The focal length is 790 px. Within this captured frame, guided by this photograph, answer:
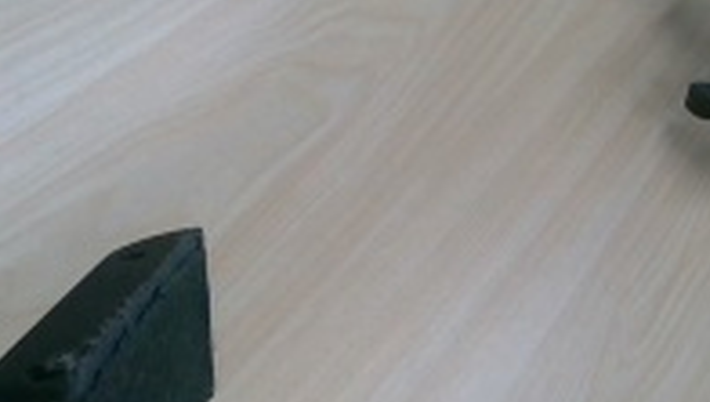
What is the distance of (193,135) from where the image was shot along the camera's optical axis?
0.925 feet

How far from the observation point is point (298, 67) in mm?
311

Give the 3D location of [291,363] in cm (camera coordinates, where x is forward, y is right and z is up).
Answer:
(26.8, -2.1, -5.6)

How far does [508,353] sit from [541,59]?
5.74 inches

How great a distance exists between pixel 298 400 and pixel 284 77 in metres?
0.122

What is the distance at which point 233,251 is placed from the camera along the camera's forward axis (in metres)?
0.273

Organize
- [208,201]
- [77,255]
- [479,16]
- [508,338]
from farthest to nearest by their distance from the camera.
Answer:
[479,16]
[508,338]
[208,201]
[77,255]

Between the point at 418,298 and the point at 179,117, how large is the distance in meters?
0.109

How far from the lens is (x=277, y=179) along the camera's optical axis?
29.0 centimetres

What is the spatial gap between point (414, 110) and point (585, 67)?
0.350ft

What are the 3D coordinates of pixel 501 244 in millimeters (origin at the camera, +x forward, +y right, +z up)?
(322, 61, -18)

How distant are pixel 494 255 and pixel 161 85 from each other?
0.144 metres

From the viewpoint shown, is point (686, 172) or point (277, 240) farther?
point (686, 172)

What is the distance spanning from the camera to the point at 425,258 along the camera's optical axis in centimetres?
30.5

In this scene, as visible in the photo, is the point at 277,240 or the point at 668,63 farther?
the point at 668,63

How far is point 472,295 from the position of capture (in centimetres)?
30.8

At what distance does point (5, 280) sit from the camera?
24.1 centimetres

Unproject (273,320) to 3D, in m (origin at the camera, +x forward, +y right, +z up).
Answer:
(0.270, -0.027, -0.041)

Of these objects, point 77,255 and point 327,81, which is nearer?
point 77,255

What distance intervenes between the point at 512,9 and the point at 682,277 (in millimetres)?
151

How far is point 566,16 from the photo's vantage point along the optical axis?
1.277ft

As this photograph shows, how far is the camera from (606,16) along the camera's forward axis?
0.402m

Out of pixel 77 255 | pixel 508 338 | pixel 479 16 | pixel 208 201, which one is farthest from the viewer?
pixel 479 16
